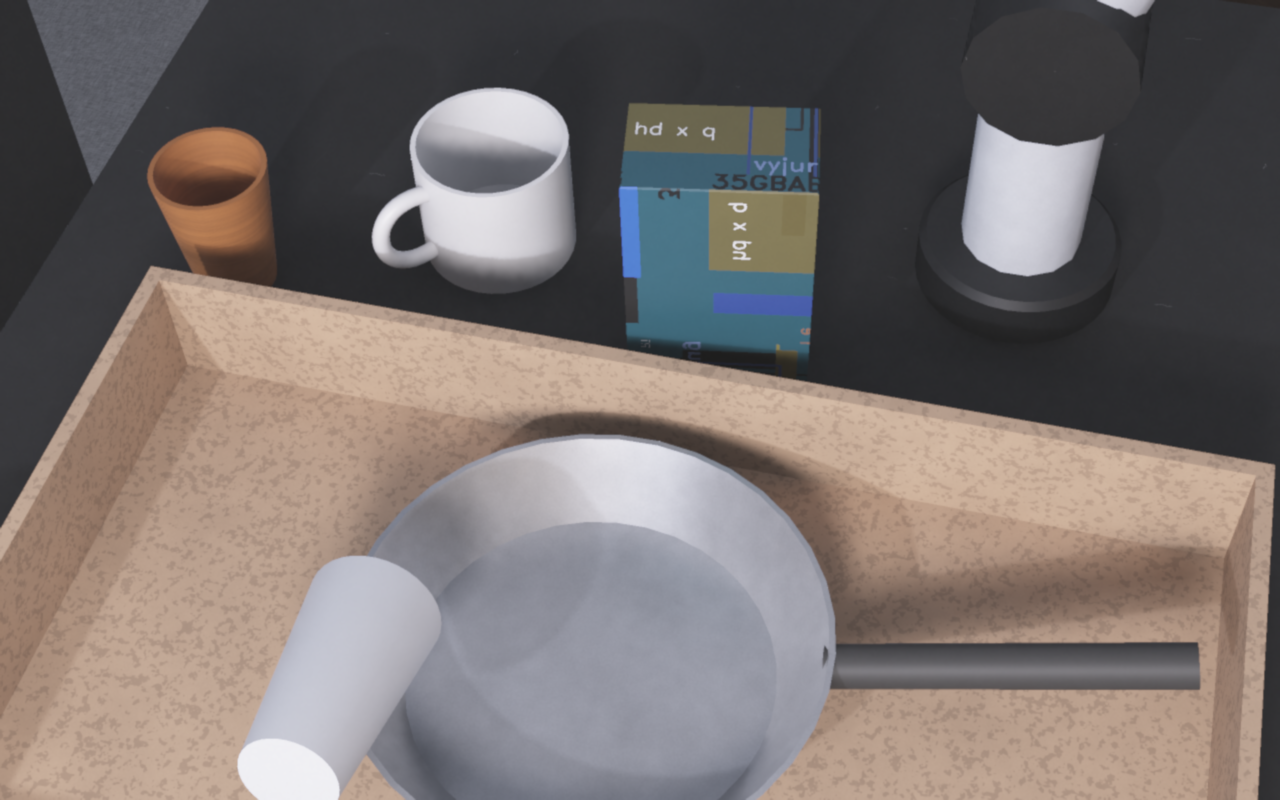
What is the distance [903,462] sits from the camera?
0.968m

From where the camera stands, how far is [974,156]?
3.358 feet

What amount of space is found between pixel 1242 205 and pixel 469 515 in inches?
20.32

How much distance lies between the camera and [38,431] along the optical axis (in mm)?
1042

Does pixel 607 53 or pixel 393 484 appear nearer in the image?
pixel 393 484

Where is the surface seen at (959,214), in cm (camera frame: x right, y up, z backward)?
(18.6, 10.8, -108.0)

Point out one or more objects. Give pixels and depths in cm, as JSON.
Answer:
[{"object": "pan", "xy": [651, 633], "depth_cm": 93.8}, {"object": "cup", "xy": [338, 678], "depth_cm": 80.0}]

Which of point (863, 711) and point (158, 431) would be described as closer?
point (863, 711)

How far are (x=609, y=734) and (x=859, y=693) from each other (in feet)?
0.413

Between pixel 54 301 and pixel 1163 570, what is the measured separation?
65.4cm

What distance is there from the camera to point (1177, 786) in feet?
2.892

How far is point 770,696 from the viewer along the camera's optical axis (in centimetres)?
91.4

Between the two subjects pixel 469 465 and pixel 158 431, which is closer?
pixel 469 465

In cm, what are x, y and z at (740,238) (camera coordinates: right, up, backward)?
(5.0, 8.0, -92.2)

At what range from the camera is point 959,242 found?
1.066 m

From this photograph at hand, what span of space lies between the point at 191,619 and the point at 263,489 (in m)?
0.087

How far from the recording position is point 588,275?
110.5cm

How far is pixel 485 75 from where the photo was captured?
1.221 m
